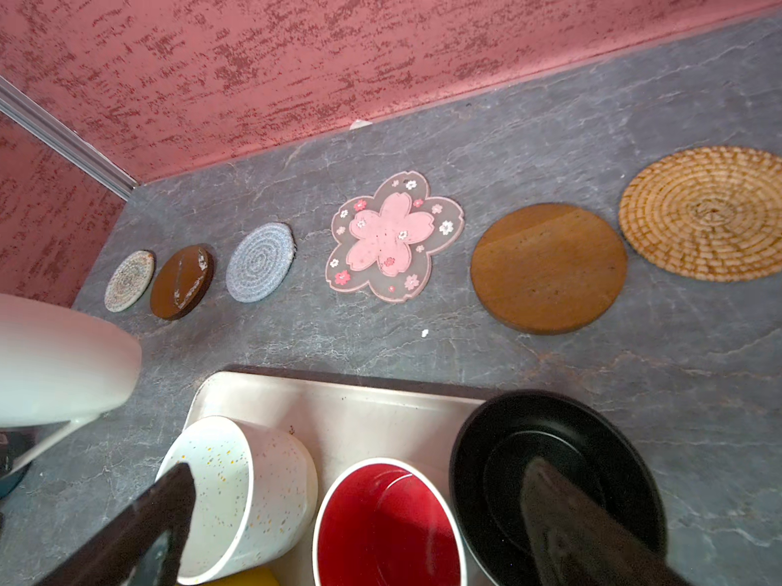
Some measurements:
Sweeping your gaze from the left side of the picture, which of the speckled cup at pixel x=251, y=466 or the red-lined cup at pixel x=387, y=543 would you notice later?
The red-lined cup.
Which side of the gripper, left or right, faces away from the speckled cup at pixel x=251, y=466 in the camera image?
Right.
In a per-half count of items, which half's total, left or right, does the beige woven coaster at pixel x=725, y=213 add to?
Right.
